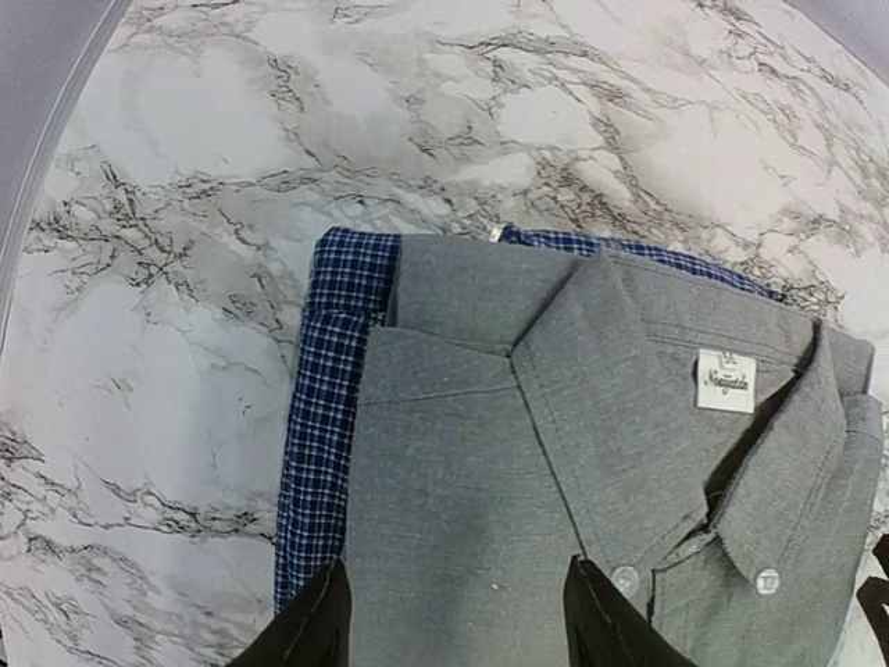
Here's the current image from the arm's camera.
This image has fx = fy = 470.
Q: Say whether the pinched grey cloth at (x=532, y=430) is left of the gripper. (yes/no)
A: No
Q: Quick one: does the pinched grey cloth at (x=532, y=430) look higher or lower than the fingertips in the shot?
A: Higher
